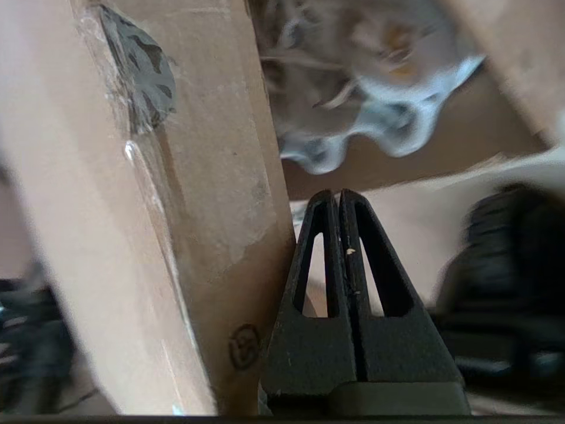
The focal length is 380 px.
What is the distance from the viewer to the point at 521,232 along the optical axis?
15.21 inches

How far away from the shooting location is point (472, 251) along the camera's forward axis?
41.1 cm

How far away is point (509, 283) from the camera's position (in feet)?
1.210

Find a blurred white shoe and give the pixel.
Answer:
(374,130)

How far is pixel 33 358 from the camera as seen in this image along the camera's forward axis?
39.4cm

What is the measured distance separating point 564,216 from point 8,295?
62.0 centimetres

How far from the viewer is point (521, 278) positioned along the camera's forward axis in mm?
367

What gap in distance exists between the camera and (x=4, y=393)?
0.383 metres

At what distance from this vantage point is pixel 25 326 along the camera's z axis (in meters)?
0.406

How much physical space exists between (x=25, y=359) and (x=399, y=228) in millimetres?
511

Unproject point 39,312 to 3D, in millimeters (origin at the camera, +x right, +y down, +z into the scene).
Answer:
(-255, 107, 413)

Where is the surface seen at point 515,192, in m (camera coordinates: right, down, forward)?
(0.259, -0.022, 0.406)

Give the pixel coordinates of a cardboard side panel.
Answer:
(210, 195)

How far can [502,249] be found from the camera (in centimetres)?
38.4

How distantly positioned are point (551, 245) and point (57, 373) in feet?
1.747
